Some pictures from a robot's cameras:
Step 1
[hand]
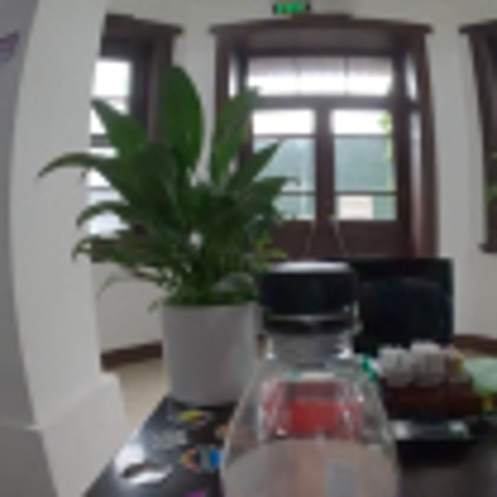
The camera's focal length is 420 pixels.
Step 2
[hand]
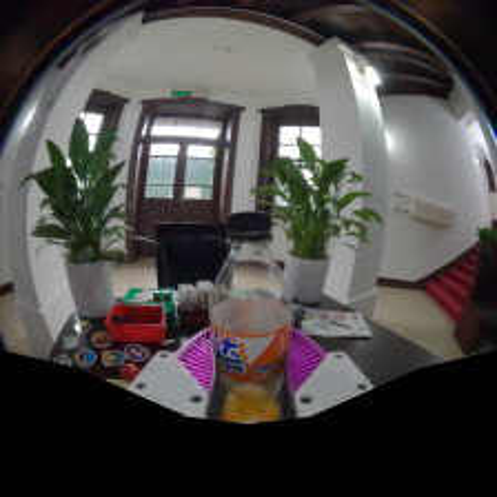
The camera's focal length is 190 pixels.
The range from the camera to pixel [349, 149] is 113 cm.
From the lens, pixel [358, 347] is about 38 cm away.
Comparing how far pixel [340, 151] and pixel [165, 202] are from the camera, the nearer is pixel [340, 151].
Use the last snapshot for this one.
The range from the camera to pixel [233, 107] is 284 cm.
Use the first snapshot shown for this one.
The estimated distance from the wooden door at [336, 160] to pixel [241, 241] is 327 cm.
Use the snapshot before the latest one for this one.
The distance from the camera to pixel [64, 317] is 134 cm.
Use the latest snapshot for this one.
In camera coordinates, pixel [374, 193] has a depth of 113 cm.
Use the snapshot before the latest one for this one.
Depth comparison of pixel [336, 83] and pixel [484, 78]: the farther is pixel [336, 83].
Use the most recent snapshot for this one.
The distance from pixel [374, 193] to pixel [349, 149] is 36 cm.
